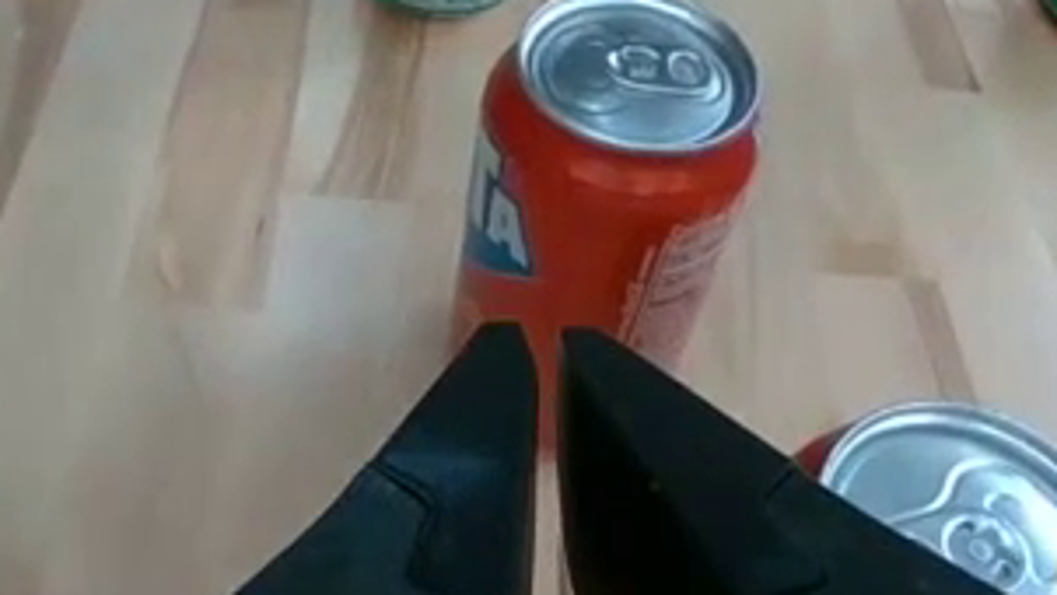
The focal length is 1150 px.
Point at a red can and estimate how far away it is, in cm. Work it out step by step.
Position in the image: (617, 148)
Opposite edges: (471, 193), (726, 236)
Apparent size = √((726 − 471)² + (236 − 193)²) = 259 px
True size ≈ 5.9 cm
Distance = focal length × true size / apparent size = 1150 × 5.9 / 259 = 26.2 cm
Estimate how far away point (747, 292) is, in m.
0.370
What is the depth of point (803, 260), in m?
0.381
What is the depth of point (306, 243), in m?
0.367
